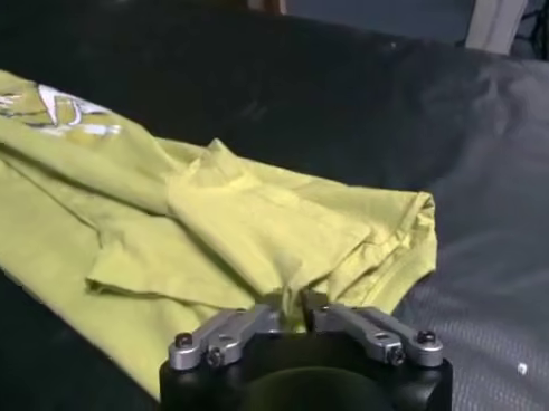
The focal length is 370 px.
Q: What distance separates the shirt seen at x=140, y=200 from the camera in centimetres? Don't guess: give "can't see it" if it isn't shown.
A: 30.2 centimetres
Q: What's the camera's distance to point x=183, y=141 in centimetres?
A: 39.0 centimetres
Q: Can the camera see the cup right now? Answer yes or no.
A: No
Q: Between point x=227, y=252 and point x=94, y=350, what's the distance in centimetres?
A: 11.2 centimetres
